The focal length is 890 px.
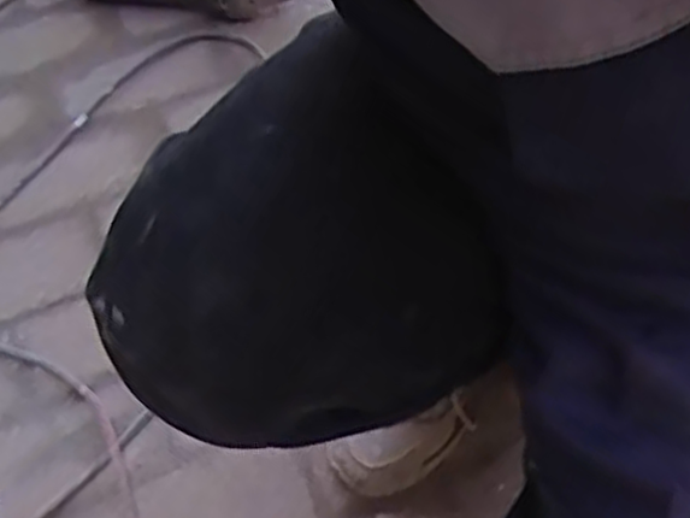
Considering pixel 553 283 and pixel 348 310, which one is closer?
pixel 348 310

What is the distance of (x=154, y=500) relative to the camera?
0.757 meters

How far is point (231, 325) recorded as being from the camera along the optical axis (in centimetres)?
32.9

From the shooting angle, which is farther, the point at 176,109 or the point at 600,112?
the point at 176,109

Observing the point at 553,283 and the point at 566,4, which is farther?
the point at 553,283

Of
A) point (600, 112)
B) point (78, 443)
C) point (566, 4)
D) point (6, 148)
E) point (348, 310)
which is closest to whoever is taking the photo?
point (566, 4)

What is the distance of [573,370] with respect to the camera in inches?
15.41

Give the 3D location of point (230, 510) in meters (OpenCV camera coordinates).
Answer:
(-0.096, 0.211, 0.754)

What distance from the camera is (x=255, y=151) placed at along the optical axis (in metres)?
0.352

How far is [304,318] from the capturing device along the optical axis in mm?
339

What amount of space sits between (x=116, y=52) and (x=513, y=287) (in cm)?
72.4

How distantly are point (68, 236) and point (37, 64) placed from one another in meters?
0.213

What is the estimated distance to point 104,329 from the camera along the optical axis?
1.192 ft

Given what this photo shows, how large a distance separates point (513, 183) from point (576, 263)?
47mm

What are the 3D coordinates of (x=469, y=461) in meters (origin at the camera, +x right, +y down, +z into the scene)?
(0.106, 0.172, 0.755)

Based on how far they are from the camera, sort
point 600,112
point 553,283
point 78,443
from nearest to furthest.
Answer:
point 600,112 → point 553,283 → point 78,443

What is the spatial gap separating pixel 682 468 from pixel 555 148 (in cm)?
18.5

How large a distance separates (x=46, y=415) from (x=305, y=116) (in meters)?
0.543

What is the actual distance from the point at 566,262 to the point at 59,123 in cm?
69.4

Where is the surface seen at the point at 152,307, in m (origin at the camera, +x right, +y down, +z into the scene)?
(-0.073, 0.018, 0.339)

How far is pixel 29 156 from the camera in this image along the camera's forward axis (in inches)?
36.39

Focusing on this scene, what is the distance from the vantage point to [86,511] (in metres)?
0.751

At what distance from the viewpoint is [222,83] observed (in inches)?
39.07
